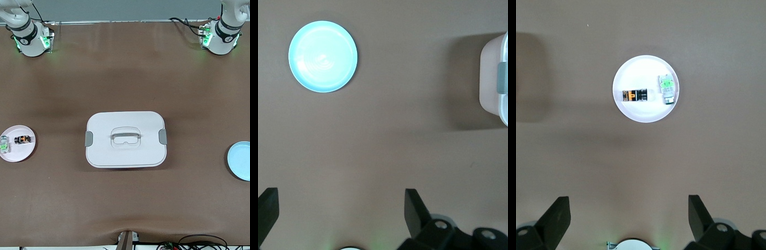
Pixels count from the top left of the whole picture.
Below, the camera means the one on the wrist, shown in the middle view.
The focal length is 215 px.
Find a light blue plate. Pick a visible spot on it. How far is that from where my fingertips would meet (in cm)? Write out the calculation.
Where the fingertips would meet: at (341, 200), depth ~ 16.4 cm
Light blue plate: at (323, 56), depth ~ 58.4 cm
Ahead = object depth - fingertip depth = 58.4 - 16.4 = 42.0 cm
Right of the fingertips ~ -7.7 cm
Down from the fingertips ~ -23.4 cm
Total distance = sqrt(ahead**2 + right**2 + down**2) = sqrt(42.0**2 + (-7.7)**2 + (-23.4)**2) = 48.7 cm
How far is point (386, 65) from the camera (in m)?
0.585
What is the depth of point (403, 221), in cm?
67.2
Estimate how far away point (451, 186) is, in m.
0.644
